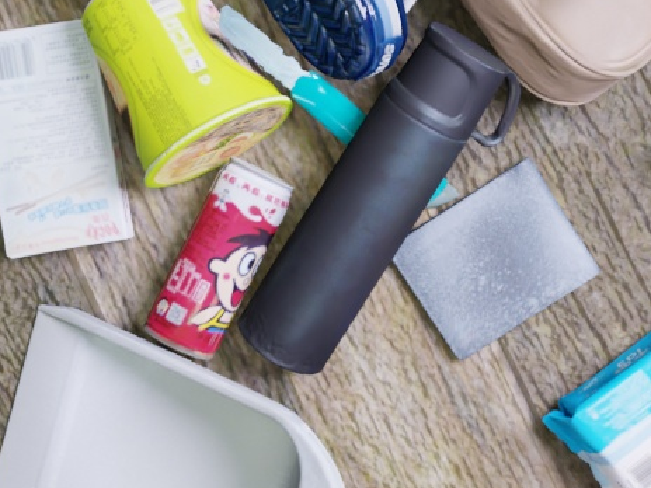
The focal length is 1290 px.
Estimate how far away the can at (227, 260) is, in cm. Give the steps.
Opposite edges: (264, 170), (174, 349)
Actual size across the line of sight ~ 13.7 cm
Size in the image = sqrt((264 - 174)**2 + (349 - 170)**2) = 200 px
Distance from the camera = focal length * actual size / size in the image = 1290 * 13.7 / 200 = 88.4 cm
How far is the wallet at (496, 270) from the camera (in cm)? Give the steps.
Opposite edges: (421, 306), (566, 215)
Actual size across the line of sight ~ 12.0 cm
Size in the image = sqrt((566 - 421)**2 + (306 - 215)**2) = 171 px
Distance from the camera = focal length * actual size / size in the image = 1290 * 12.0 / 171 = 90.5 cm
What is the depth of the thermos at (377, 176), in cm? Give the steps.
Opposite edges: (491, 51), (271, 362)
Actual size across the line of sight ~ 25.1 cm
Size in the image = sqrt((491 - 271)**2 + (362 - 51)**2) = 381 px
Distance from the camera = focal length * actual size / size in the image = 1290 * 25.1 / 381 = 85.0 cm
